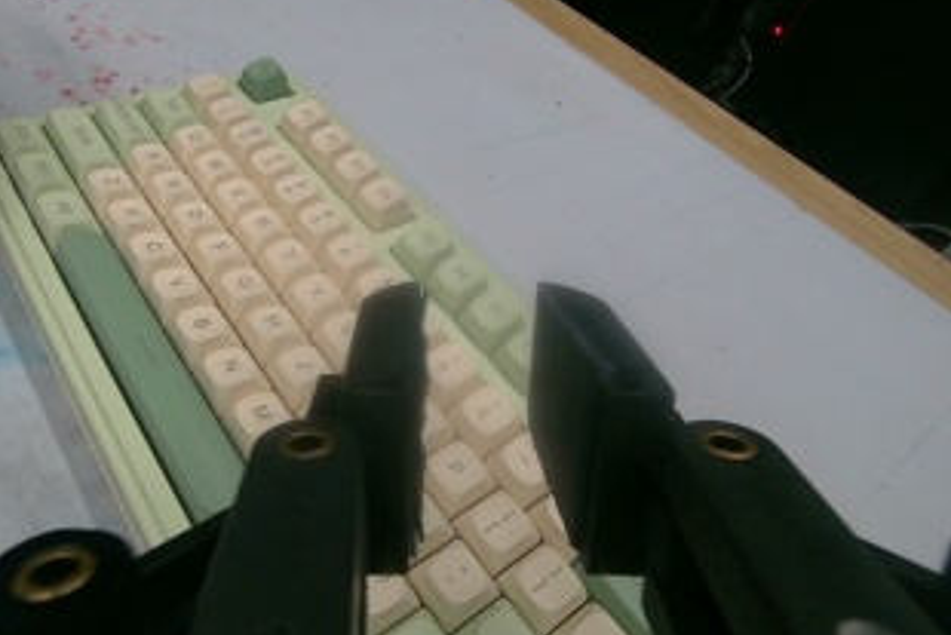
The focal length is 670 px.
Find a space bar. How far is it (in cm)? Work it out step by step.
Pixel: (194, 449)
Opposite edges: (120, 381), (174, 352)
Span in pixels = sqrt((174 - 120)^2 + (381 - 352)^2) = 61 px
Physical span: about 1.7 cm
Depth = focal length * physical span / span in pixels = 670 * 1.7 / 61 = 18.7 cm
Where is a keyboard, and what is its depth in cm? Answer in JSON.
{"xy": [197, 210], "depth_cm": 23.7}
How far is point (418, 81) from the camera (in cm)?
39.8
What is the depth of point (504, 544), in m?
0.174
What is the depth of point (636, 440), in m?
0.076
